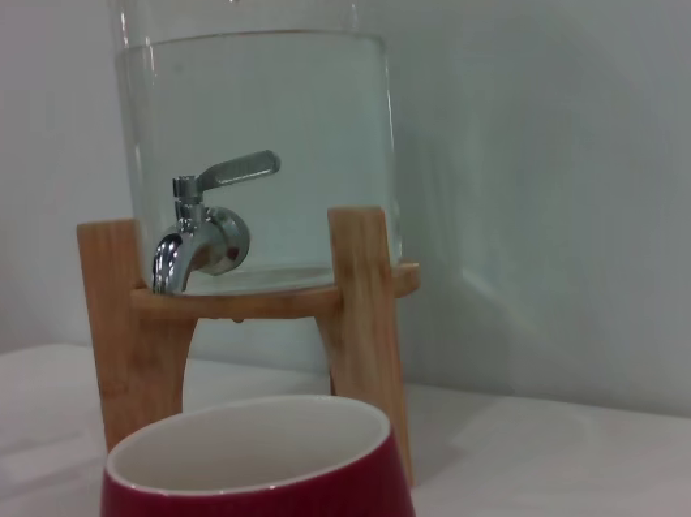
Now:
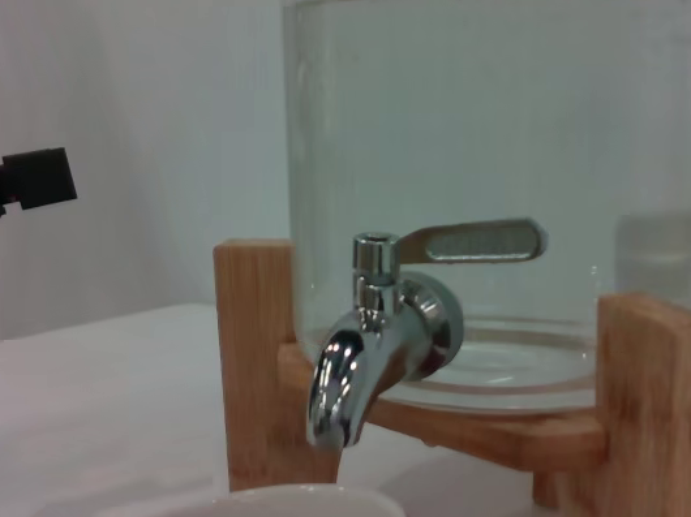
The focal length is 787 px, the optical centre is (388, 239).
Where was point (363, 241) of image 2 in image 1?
[178, 178]
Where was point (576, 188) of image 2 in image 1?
[308, 147]
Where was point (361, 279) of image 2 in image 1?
[179, 201]
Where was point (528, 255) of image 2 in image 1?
[270, 171]
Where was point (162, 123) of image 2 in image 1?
[11, 192]
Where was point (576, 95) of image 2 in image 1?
[301, 93]
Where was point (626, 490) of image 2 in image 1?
[354, 321]
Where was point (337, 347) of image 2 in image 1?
[165, 245]
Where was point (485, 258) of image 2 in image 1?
[248, 176]
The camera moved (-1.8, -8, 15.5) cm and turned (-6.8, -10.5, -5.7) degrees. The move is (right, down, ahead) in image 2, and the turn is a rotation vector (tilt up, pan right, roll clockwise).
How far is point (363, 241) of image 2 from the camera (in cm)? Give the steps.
Match in image 1: (178, 178)
Lens distortion: small
With the camera's turn undone = (178, 178) rotated by (6.8, 10.5, 5.7) degrees = (336, 73)
Disparity in y = 73 − 241 = -168 px
Pixels from centre = 73 − 239 = -166 px
Depth = (focal length × move down − pixels from centre × move ahead) / disparity = (787 × (-8) − (-166) × 15.5) / (-168) = (-6296 − (-2573)) / (-168) = -3723 / (-168) = 22.2 cm
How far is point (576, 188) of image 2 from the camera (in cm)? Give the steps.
Match in image 1: (308, 147)
Lens distortion: small
With the camera's turn undone = (308, 147) rotated by (6.8, 10.5, 5.7) degrees = (467, 50)
Disparity in y = 50 − 188 = -138 px
Pixels from centre = 50 − 239 = -189 px
Depth = (focal length × move down − pixels from centre × move ahead) / disparity = (787 × (-8) − (-189) × 15.5) / (-138) = (-6296 − (-2929.5)) / (-138) = -3366.5 / (-138) = 24.4 cm
